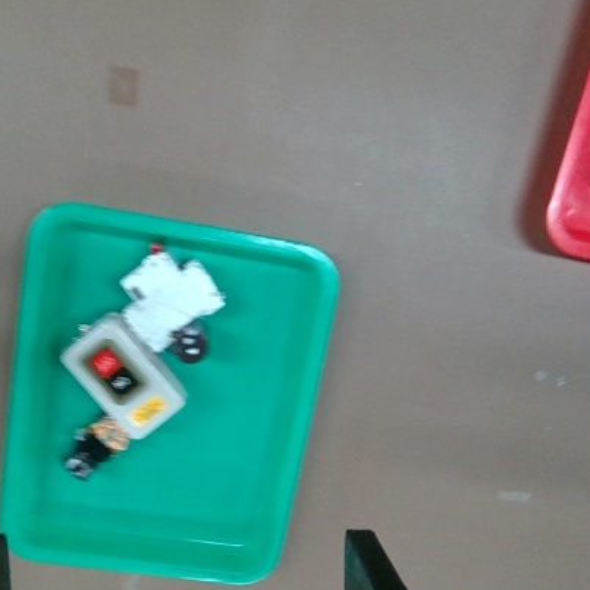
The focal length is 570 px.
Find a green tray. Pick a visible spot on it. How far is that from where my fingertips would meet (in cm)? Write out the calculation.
Where the fingertips would meet: pixel (180, 542), depth ≈ 16.4 cm
Green tray: pixel (192, 504), depth ≈ 54.9 cm
Ahead = object depth − fingertip depth = 54.9 − 16.4 = 38.5 cm
Right of the fingertips ≈ -1.2 cm
Down from the fingertips ≈ 10.8 cm
Straight-line distance = √(ahead² + right² + down²) = √(38.5² + (-1.2)² + 10.8²) = 40.0 cm
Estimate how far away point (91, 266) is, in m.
0.491
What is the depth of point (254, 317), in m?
0.511
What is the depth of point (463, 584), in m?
0.594
